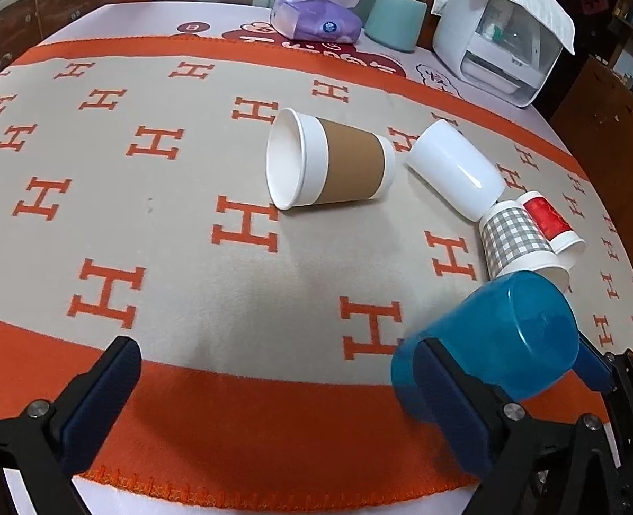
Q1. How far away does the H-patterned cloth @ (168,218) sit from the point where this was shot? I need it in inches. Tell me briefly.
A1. About 8.4 inches from the camera.

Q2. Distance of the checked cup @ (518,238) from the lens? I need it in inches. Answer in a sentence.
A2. It's roughly 8.8 inches from the lens.

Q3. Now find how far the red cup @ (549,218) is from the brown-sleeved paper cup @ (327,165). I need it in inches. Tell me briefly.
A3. About 9.0 inches, straight-line.

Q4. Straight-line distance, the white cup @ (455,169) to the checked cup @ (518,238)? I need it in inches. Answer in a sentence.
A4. They're about 3.4 inches apart.

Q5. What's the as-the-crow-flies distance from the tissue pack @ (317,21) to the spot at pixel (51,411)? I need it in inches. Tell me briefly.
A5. Somewhere around 22.7 inches.

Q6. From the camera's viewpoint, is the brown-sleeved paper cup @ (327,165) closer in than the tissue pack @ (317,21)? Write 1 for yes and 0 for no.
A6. 1

